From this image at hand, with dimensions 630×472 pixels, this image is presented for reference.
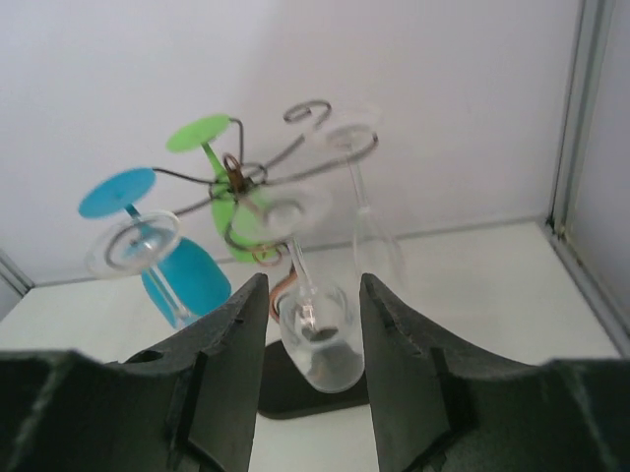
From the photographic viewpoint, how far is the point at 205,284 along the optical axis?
16.28 inches

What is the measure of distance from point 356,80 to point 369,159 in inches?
5.43

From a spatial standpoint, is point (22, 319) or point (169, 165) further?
point (22, 319)

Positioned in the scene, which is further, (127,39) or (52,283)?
(52,283)

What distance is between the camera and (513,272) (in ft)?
1.986

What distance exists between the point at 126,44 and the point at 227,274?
1.408ft

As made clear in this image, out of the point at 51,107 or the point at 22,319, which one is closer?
the point at 51,107

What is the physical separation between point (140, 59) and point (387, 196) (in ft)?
1.534

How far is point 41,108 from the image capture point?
0.651m

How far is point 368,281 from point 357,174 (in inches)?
22.37

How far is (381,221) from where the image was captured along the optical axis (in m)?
0.745

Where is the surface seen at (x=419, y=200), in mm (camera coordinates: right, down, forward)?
(189, -66, 714)

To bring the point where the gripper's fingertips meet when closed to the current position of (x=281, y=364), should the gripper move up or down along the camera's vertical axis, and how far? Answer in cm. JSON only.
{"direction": "down", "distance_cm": 16.8}

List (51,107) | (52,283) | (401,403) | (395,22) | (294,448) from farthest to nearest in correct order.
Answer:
(52,283), (51,107), (395,22), (294,448), (401,403)

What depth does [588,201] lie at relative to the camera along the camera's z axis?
1.961ft

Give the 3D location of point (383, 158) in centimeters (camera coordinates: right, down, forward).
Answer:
(11.3, -13.4, 66.8)

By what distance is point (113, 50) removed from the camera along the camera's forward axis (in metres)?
0.584

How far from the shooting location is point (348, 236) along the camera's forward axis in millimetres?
779

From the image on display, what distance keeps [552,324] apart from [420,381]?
0.555 meters

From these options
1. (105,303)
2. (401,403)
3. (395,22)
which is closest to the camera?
(401,403)

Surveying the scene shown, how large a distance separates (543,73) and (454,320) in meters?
0.388

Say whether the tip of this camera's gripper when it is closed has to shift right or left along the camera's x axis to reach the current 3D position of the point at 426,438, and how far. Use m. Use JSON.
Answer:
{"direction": "right", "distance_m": 0.020}

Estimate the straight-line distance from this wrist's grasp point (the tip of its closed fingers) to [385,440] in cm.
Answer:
6.9

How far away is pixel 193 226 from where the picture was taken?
792 millimetres

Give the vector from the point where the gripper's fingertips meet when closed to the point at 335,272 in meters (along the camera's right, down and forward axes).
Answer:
(0.033, 0.051, 0.555)

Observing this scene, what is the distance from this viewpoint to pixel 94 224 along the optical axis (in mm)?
806

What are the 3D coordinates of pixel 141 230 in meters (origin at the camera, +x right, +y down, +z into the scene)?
(-0.134, -0.004, 0.289)
